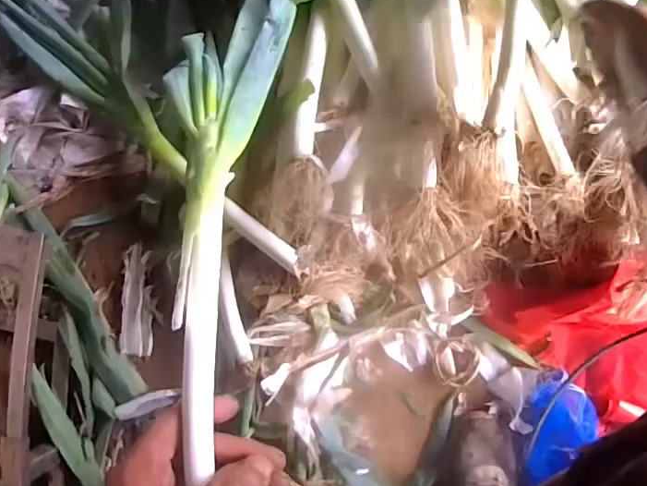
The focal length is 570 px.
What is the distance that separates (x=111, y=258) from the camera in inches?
29.03

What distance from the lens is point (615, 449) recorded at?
33.3 centimetres

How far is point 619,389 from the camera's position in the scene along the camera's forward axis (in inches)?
25.58

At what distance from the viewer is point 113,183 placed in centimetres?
73.4

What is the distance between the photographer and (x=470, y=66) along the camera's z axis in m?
0.599

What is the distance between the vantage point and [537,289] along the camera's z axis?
2.333 feet

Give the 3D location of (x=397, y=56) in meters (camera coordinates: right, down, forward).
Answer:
(0.079, -0.205, 0.595)

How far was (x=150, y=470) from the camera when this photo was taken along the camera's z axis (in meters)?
0.267

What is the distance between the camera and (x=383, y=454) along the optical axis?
2.306 feet

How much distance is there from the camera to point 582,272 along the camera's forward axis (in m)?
0.646
